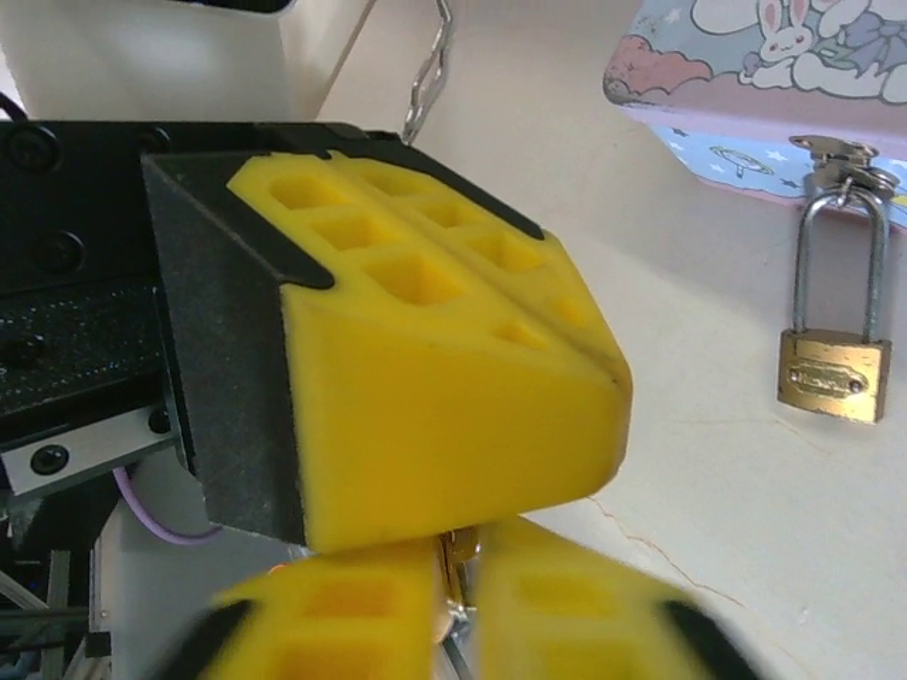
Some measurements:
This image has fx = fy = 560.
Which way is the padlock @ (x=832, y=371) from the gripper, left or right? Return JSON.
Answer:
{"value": "right"}
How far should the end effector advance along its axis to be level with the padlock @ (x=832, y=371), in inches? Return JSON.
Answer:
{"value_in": 3.3}
